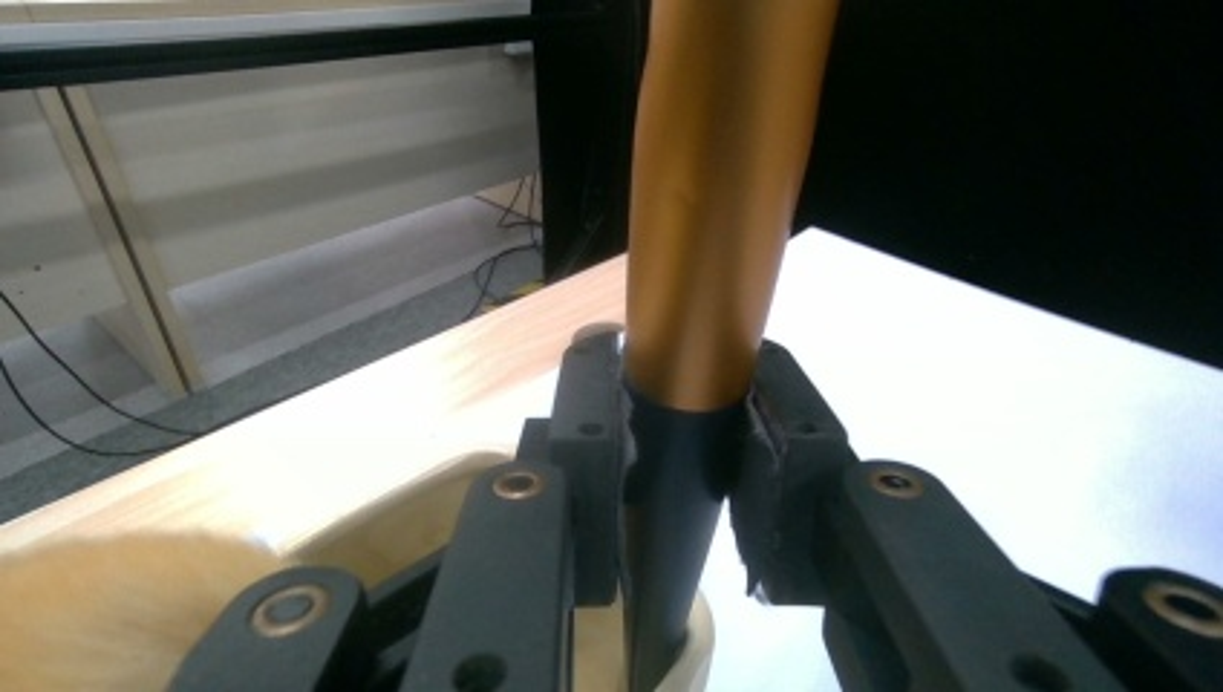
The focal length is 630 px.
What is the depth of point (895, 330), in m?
0.428
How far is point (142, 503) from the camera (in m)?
0.291
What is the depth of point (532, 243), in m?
1.995
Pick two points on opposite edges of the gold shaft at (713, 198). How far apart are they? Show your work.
True size ≈ 1.9 cm
Edge pixels: (632, 187), (792, 210)
Size in pixels = √((792 − 632)² + (210 − 187)²) = 162 px
